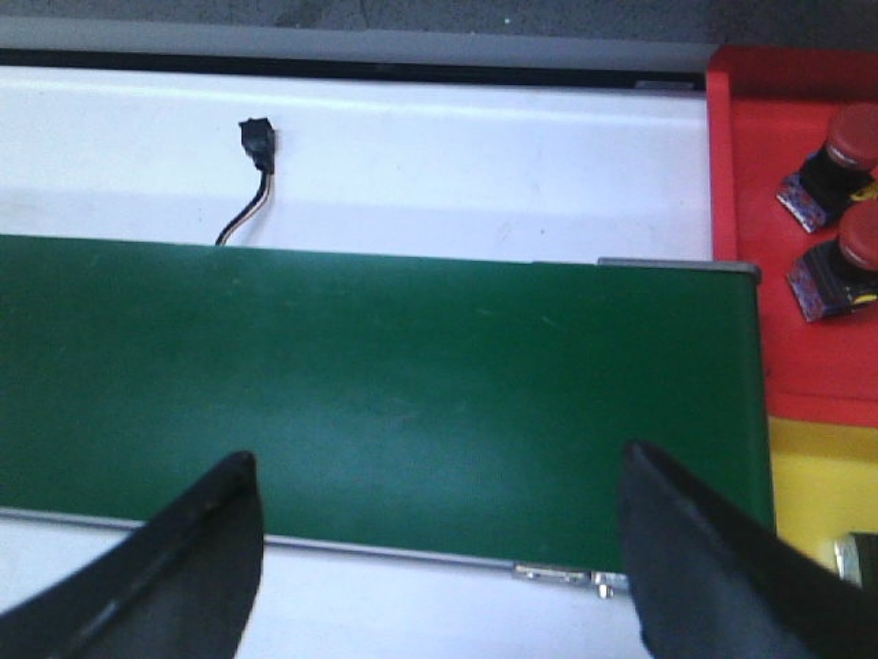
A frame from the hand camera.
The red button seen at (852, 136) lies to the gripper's right.
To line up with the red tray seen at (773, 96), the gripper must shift right.
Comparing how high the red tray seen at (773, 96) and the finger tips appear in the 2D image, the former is higher.
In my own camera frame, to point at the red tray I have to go up.
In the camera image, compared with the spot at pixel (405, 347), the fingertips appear lower.
